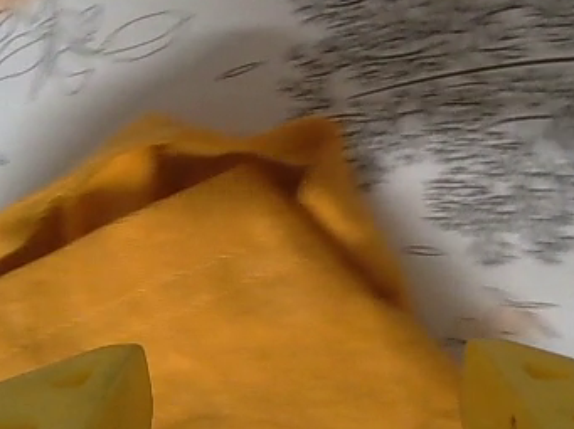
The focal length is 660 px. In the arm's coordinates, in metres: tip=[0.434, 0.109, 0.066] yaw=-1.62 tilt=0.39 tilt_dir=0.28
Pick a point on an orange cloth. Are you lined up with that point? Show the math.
Orange cloth: at (228, 253)
Spot straight below the gripper: (326, 297)
Error right in the picture ≈ -0.018 m
Error up in the picture ≈ 0.008 m
Picture right, in the arm's axes = (cos(yaw), sin(yaw)) = (cos(-1.62), sin(-1.62)) = (-0.049, -0.999)
Picture up, in the arm's axes = (-sin(yaw), cos(yaw)) = (0.999, -0.049)
Move = error right × picture right + error up × picture up = -0.018 × (-0.049, -0.999) + 0.008 × (0.999, -0.049) = (0.009, 0.018) m
Goal = tip + move = (0.434, 0.109) + (0.009, 0.018) = (0.443, 0.127) m
Distance to move = √(0.009² + 0.018²) = 0.02012 m
Lined up (within 0.02 m)? 0.02012 ≥ 0.02, so no
